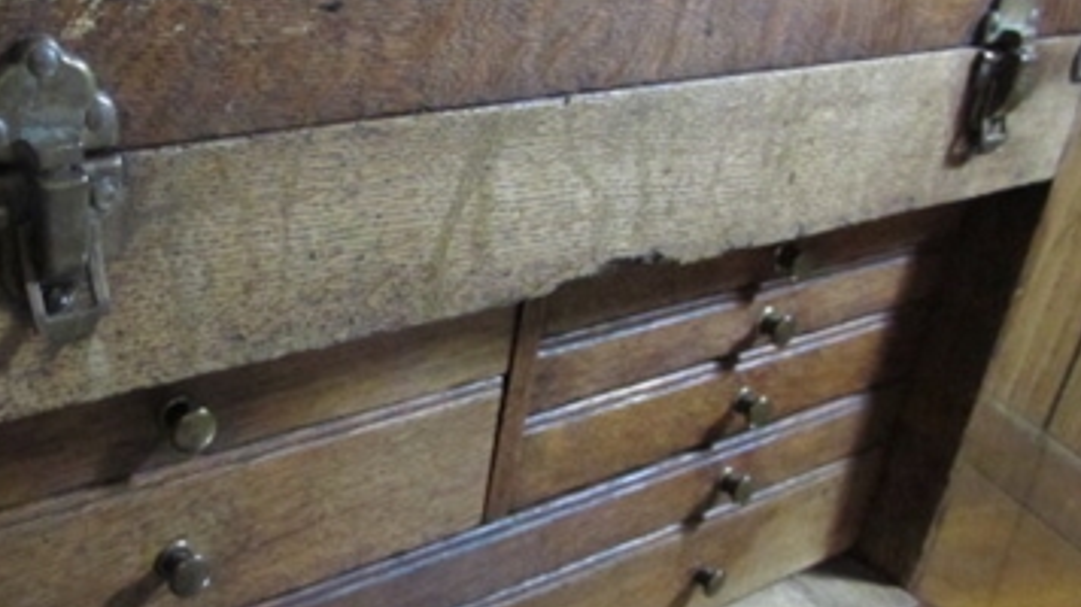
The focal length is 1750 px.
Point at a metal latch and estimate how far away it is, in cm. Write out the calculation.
Position in the image: (50, 183)
Endpoints: (34, 37), (65, 341)
Size in pixels = sqrt((65 - 34)^2 + (341 - 37)^2) = 306 px
Actual size: about 7.1 cm
Distance = focal length * actual size / size in pixels = 1750 * 7.1 / 306 = 40.6 cm
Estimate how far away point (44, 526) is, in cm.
48.4
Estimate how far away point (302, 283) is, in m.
0.463
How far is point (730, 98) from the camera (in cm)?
52.4
